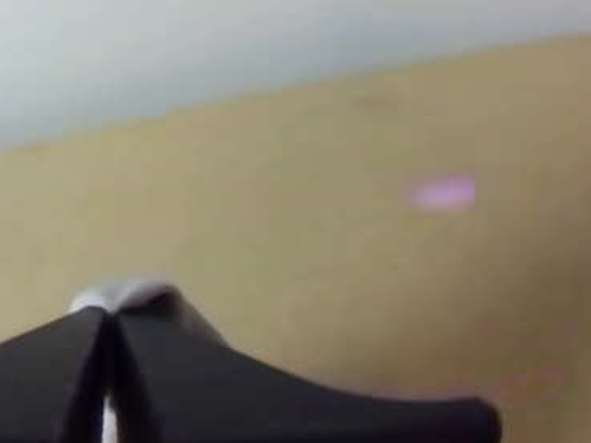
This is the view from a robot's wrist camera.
Operator: What's the distance to point (x=60, y=237) from the camera position?
Robot: 0.378 m.
Operator: Point (x=176, y=269) — depth?
Robot: 0.337 m.
Operator: I need to know which of point (x=450, y=271) and point (x=327, y=131) is farther from the camera.
Robot: Point (x=327, y=131).
Operator: I'd like the distance from the camera to point (x=243, y=89).
Robot: 0.484 m.
Operator: Less than 1 m between the lens and point (x=380, y=21)?
Robot: Yes.
Operator: What distance is there between point (x=450, y=271) and point (x=327, y=131)?
Robot: 0.149 m.
